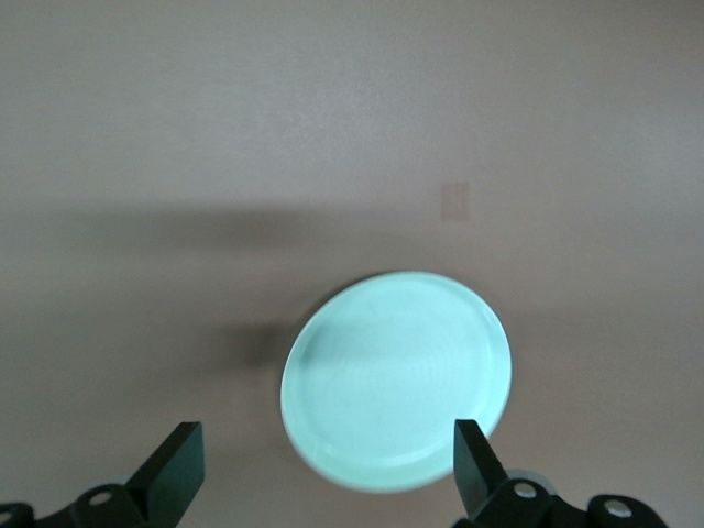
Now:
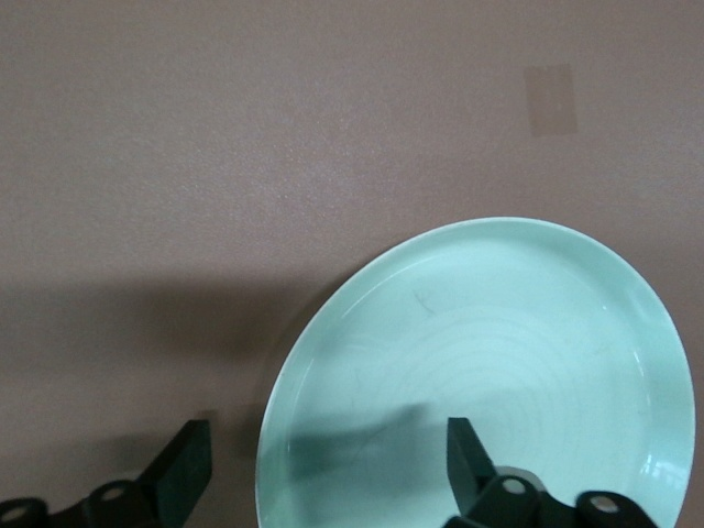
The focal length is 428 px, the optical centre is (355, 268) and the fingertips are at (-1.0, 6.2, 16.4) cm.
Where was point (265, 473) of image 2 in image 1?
[289, 363]
